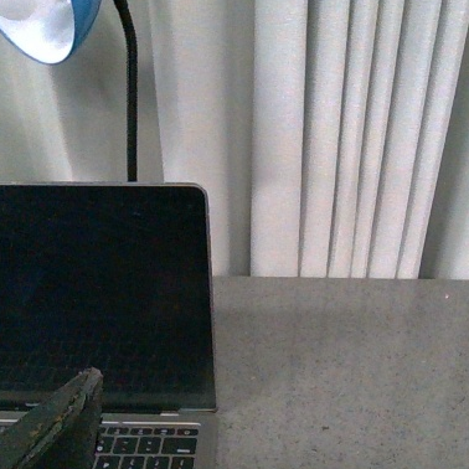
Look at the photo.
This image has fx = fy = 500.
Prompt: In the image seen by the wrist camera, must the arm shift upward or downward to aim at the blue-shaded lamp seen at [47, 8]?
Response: Up.

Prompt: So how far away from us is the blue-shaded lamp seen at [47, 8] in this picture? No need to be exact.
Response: ~14 in.

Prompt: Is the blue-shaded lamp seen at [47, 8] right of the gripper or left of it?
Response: Left.

